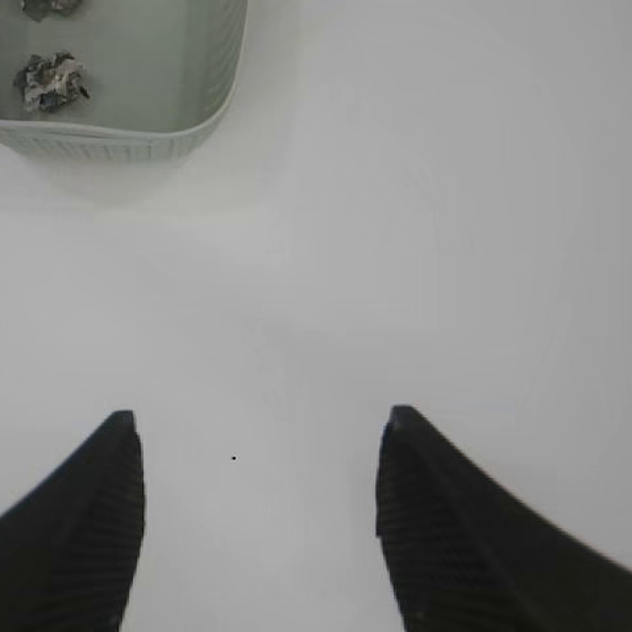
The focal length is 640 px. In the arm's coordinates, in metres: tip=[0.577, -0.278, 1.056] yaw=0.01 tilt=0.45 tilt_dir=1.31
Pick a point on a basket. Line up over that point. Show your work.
Basket: at (158, 58)
Spot straight below the gripper: (193, 334)
Gap right in the picture ~ -0.020 m
Gap up in the picture ~ 0.168 m
Picture right, in the arm's axes = (cos(yaw), sin(yaw)) = (cos(0.01), sin(0.01)) = (1.000, 0.010)
Picture up, in the arm's axes = (-sin(yaw), cos(yaw)) = (-0.010, 1.000)
Move = gap right * picture right + gap up * picture up = -0.020 * (1.000, 0.010) + 0.168 * (-0.010, 1.000) = (-0.022, 0.168) m
Target = tip + move = (0.577, -0.278) + (-0.022, 0.168) = (0.555, -0.110) m
Distance to move = sqrt((-0.022)**2 + 0.168**2) = 0.169 m
Lined up already (within 0.02 m)? 0.169 >= 0.02, so no
